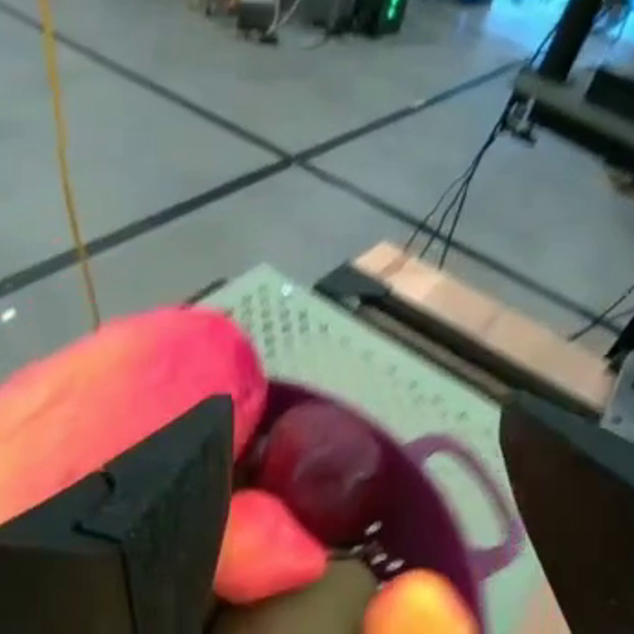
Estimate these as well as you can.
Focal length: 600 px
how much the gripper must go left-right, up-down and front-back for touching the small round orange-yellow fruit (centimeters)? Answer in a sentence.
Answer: It needs 2.0 cm to the right, 7.7 cm down and 2.9 cm forward.
